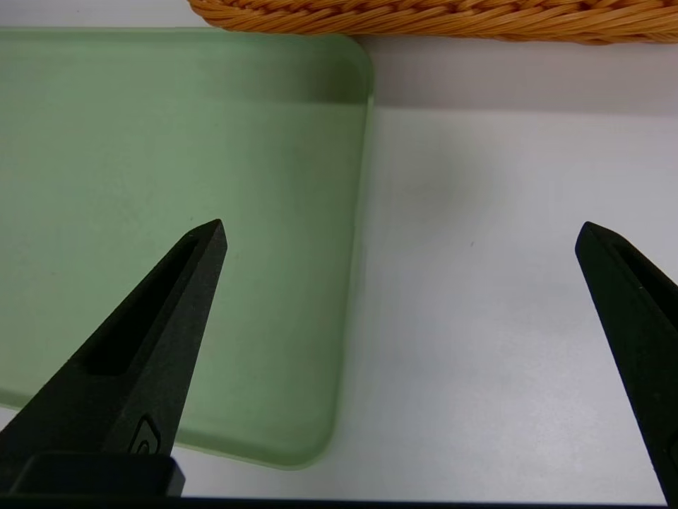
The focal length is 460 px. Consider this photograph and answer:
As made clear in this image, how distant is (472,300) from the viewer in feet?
0.875

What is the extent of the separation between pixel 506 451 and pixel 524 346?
0.062 m

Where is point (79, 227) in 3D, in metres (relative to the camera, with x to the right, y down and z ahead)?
(-0.184, -0.019, 0.333)

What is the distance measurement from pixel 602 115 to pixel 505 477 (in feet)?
0.704

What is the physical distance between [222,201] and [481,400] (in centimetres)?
20.5

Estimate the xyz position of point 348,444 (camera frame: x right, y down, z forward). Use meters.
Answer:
(0.006, 0.118, 0.283)

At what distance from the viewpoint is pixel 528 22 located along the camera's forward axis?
0.180m

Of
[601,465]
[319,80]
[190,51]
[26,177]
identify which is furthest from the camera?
[26,177]

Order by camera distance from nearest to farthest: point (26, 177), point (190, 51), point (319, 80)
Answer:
point (319, 80) < point (190, 51) < point (26, 177)

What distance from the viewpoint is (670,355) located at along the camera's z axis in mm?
76

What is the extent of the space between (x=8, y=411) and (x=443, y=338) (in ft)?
1.062

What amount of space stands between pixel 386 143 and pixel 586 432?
20.4cm

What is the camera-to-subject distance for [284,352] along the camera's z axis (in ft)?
0.964

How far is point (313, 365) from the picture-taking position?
289mm

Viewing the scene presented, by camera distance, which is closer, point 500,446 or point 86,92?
point 500,446

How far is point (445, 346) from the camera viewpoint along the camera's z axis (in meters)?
0.270

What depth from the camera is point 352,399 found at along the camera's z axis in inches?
11.16

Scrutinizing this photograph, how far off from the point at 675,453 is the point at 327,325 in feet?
0.730

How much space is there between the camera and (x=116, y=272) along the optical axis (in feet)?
1.068

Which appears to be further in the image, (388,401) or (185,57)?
(185,57)

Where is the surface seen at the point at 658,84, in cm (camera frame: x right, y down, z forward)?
(17.8, -9.4, 24.5)

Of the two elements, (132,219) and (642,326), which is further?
(132,219)

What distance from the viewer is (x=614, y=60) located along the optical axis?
0.824 ft
